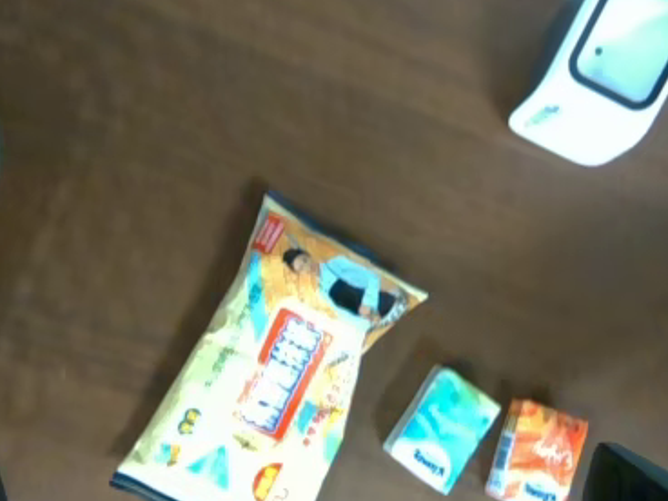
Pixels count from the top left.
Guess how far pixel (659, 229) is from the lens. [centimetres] 52.1 centimeters
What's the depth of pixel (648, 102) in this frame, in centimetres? 45.1 centimeters
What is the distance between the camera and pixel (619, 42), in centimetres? 44.3 centimeters
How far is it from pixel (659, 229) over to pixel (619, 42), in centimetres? 17.0 centimeters
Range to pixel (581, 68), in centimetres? 44.4 centimeters
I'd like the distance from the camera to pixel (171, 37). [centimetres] 44.8 centimeters
